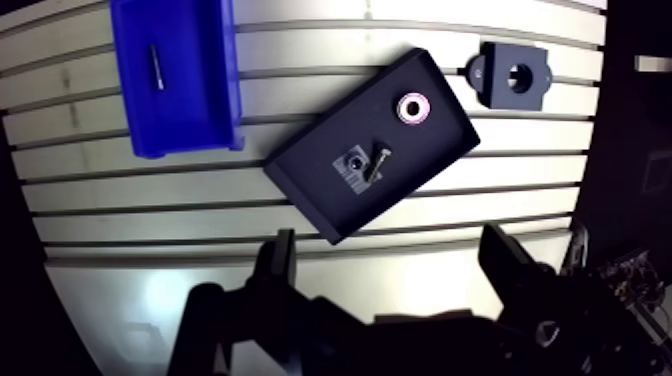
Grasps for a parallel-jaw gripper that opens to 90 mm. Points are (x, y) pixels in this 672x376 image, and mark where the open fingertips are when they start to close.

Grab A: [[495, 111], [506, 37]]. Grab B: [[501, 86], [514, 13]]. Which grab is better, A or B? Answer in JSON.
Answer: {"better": "A", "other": "finger_hits_object"}

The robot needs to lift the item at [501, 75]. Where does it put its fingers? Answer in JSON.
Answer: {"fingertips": [[499, 112], [506, 36]]}

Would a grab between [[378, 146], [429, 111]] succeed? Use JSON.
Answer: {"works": false, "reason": "blocked"}

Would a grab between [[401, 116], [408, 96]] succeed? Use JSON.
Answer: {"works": false, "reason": "too_narrow"}

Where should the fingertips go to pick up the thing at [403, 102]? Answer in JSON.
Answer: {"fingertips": [[392, 127], [425, 86]]}

